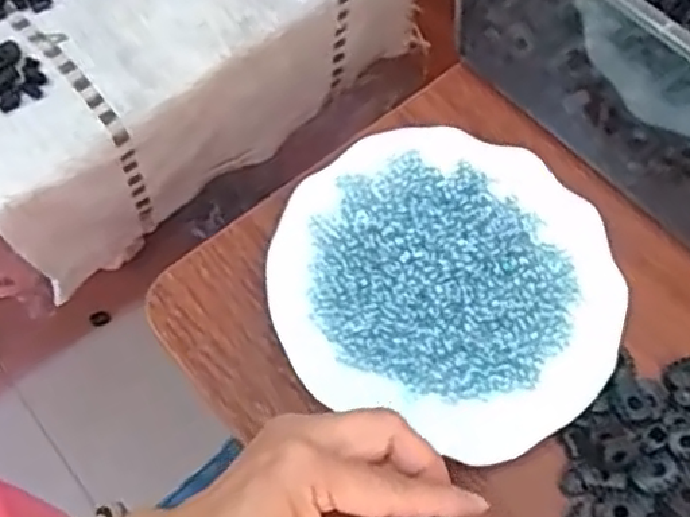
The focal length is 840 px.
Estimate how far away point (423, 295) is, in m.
0.45
